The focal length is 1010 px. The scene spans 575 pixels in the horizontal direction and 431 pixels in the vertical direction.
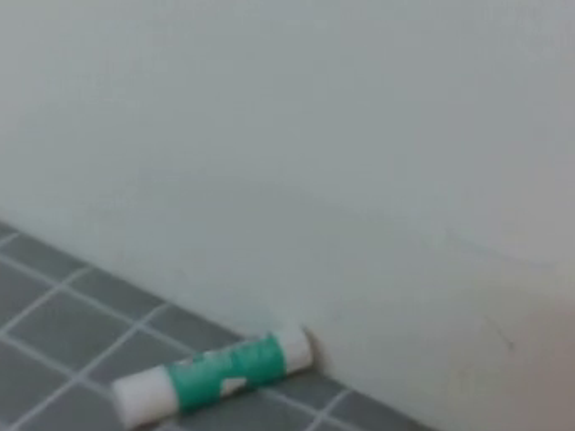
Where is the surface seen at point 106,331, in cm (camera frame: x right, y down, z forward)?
(-7.8, 5.0, 43.4)

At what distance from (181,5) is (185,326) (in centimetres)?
14.2

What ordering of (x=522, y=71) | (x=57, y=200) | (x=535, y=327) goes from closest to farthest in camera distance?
(x=522, y=71)
(x=535, y=327)
(x=57, y=200)

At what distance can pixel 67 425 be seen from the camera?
39.1 centimetres

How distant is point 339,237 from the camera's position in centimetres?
38.0

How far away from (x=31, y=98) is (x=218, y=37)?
126 millimetres

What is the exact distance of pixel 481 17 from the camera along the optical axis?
299mm

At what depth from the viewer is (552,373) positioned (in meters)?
0.35

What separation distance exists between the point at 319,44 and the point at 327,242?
8.0 cm

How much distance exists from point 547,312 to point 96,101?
204 mm

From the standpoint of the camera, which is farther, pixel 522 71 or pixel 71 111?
pixel 71 111

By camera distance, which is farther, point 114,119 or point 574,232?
point 114,119

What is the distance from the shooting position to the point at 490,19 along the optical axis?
0.30 meters

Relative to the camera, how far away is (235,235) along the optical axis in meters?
0.42

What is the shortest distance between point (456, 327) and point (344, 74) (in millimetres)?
100

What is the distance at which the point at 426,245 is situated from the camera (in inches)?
13.98

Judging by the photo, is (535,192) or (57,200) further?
(57,200)

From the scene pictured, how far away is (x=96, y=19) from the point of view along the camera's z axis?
15.79 inches

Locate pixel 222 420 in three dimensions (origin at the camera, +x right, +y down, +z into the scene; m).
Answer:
(-0.026, 0.081, 0.395)

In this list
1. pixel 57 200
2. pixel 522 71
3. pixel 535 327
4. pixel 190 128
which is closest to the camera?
pixel 522 71

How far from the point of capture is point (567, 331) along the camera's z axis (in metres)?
0.34

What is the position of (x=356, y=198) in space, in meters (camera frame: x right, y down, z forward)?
(0.025, -0.006, 0.364)
